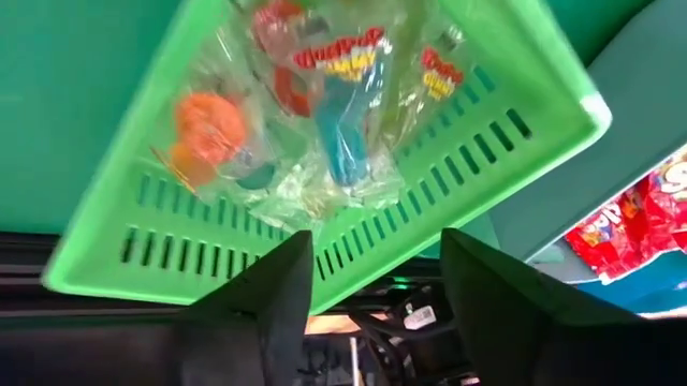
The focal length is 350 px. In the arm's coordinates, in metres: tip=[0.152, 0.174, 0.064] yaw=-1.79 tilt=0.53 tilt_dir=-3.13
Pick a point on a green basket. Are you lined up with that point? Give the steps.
Green basket: at (323, 161)
Spot straight below the gripper: (359, 172)
Error right in the picture: about -0.013 m
Error up in the picture: about 0.002 m
Picture right, in the arm's axes = (cos(yaw), sin(yaw)) = (cos(-1.79), sin(-1.79)) = (-0.217, -0.976)
Picture up, in the arm's axes = (-sin(yaw), cos(yaw)) = (0.976, -0.217)
Move = error right * picture right + error up * picture up = -0.013 * (-0.217, -0.976) + 0.002 * (0.976, -0.217) = (0.005, 0.012) m
Target = tip + move = (0.152, 0.174) + (0.005, 0.012) = (0.157, 0.186) m
Length of the move = sqrt(0.005^2 + 0.012^2) = 0.013 m
Lined up (within 0.02 m)? 0.013 < 0.02, so yes
